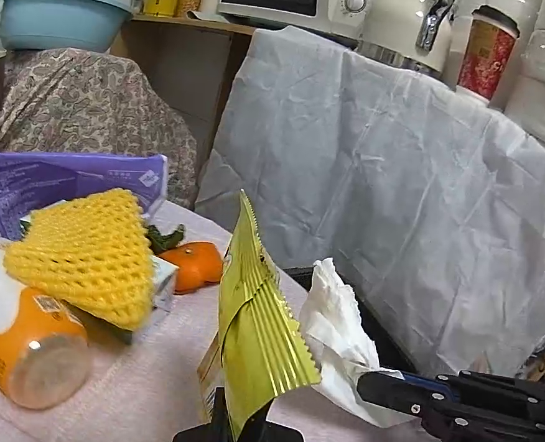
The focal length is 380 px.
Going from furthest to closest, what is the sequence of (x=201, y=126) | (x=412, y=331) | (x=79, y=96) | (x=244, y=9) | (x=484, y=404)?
(x=201, y=126)
(x=244, y=9)
(x=79, y=96)
(x=412, y=331)
(x=484, y=404)

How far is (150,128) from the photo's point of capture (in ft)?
2.88

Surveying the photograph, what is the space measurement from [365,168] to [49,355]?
575mm

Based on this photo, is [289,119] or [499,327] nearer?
[499,327]

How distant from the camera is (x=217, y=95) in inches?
42.88

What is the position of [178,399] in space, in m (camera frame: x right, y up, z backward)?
(-0.054, -0.103, -0.201)

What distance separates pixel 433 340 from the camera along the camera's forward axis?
0.56 m

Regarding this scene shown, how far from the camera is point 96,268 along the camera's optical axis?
17.7 centimetres

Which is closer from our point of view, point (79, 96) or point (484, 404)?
point (484, 404)

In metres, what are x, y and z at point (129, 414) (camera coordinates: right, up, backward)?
(-0.080, -0.106, -0.181)

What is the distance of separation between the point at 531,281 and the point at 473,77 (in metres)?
0.34

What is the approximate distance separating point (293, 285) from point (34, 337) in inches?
8.89

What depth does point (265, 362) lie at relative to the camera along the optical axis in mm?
72

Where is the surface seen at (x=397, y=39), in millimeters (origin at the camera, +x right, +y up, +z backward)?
(218, 325, -590)

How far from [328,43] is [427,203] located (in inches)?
14.56

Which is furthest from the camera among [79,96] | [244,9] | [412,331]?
[244,9]

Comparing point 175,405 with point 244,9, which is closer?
point 175,405

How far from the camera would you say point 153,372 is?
8.37 inches

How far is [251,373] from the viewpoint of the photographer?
0.07 m

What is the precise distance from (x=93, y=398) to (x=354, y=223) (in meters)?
0.55

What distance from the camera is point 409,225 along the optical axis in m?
0.59

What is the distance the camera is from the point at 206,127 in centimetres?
114.3

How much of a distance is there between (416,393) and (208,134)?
1.07 meters
